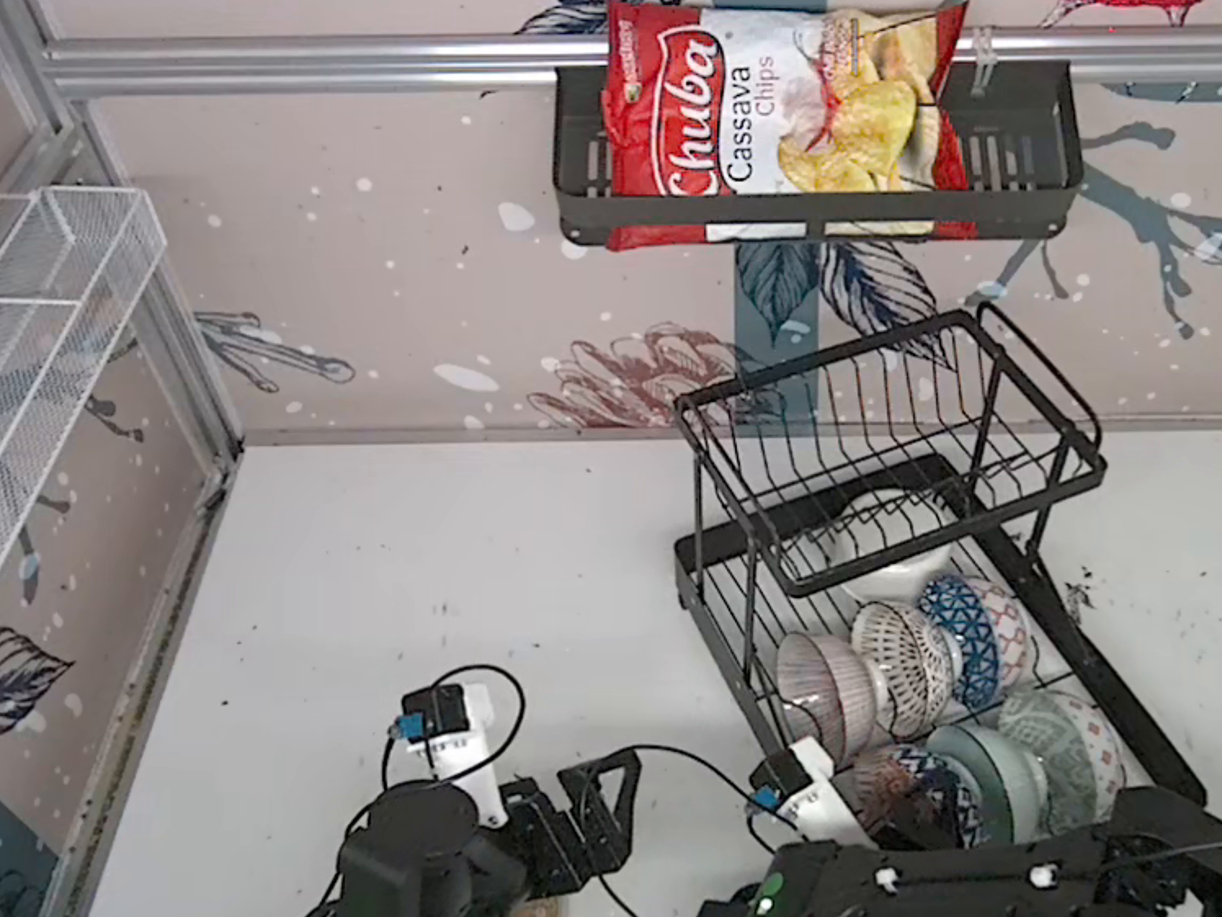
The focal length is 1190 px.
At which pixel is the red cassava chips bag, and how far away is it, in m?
(701, 100), 0.888 m
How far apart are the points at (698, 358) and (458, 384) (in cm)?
25.1
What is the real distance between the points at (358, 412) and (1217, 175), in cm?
87.0
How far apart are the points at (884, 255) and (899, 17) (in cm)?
28.6
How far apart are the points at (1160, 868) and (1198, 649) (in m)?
0.559
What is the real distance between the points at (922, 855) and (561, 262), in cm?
65.9
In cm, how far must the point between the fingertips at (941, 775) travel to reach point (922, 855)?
10.8
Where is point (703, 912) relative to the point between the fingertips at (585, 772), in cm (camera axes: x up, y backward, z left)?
-8.1, 4.8, -8.1
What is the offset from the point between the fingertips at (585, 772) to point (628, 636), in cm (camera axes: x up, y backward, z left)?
7.0, -26.4, -0.7
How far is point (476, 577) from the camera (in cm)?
113.0
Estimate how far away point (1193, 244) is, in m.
1.119
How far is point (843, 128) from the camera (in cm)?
89.3
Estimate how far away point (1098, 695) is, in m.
0.995
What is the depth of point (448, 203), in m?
1.075
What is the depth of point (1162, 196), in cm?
108.0
